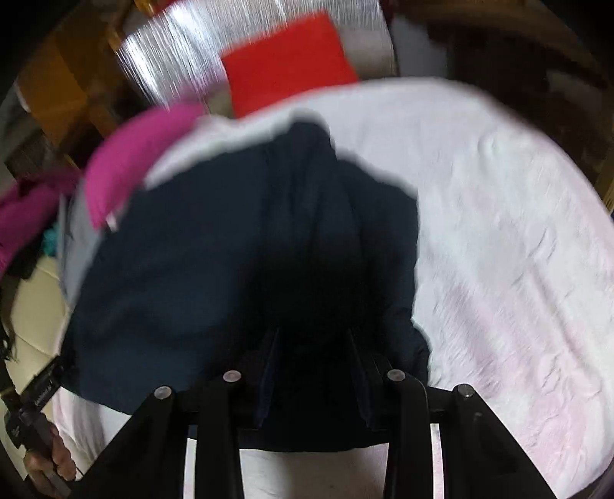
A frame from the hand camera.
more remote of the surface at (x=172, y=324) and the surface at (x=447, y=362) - the surface at (x=172, y=324)
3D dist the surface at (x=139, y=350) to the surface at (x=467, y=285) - 23.7 cm
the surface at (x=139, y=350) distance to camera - 13.1 cm
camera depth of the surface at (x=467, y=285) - 13.6 cm
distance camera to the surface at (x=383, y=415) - 6.2 cm
